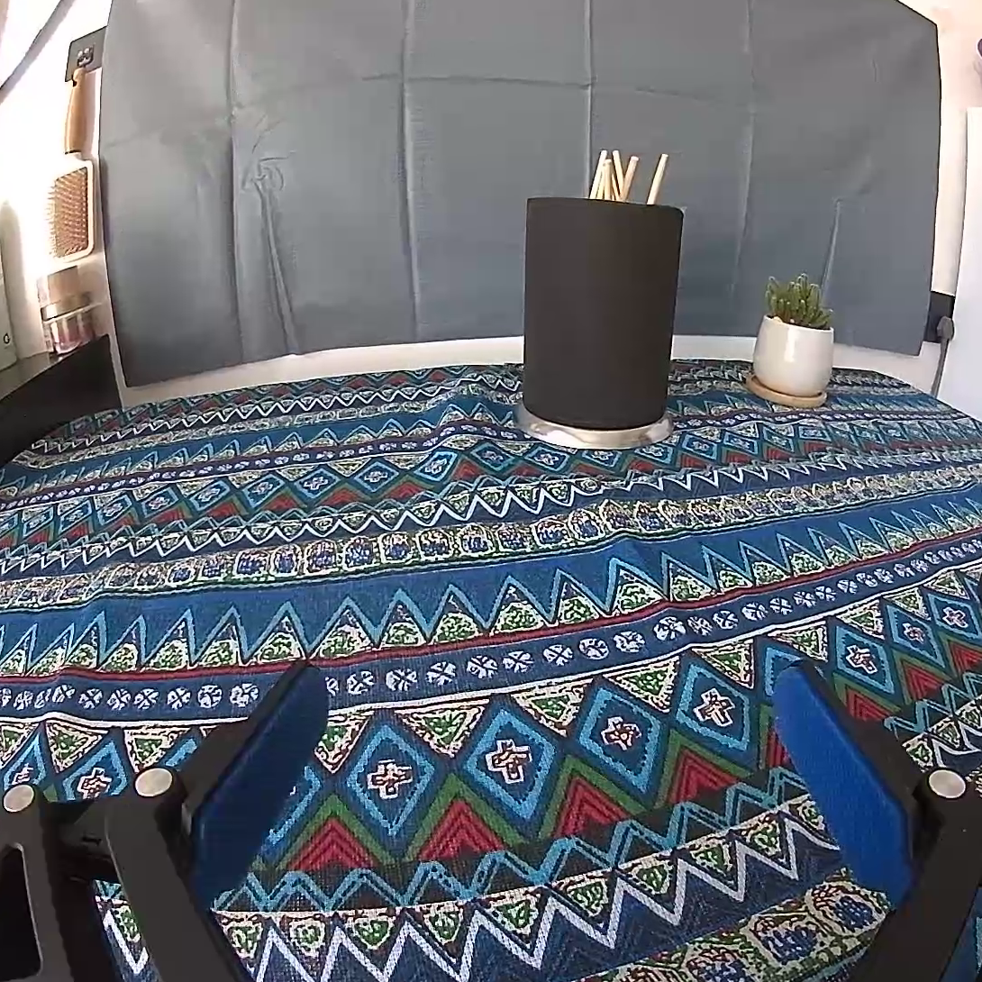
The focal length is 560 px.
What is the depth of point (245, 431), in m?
0.39
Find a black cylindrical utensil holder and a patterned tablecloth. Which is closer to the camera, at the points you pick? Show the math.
Black cylindrical utensil holder: at (600, 320), depth ~ 33.5 cm
Patterned tablecloth: at (459, 573), depth ~ 24.3 cm
Compare the depths: 24.3 < 33.5
Closer: patterned tablecloth
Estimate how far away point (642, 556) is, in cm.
25.3
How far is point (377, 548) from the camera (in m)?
0.25
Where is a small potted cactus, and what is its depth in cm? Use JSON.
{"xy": [795, 346], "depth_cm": 45.6}
